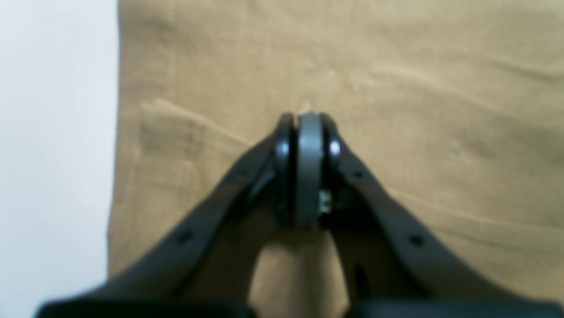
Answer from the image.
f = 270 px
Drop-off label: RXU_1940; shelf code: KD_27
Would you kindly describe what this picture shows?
A dark gripper with its two fingers close together is positioned over a wrinkled tan cloth lying on a pale surface.
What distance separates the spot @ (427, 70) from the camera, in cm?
12.8
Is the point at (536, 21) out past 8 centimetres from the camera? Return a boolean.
true
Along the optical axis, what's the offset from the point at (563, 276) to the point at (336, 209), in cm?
-3.8
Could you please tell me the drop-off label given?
RXU_1940
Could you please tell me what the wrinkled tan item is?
A piece of cloth
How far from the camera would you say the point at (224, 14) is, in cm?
12.7
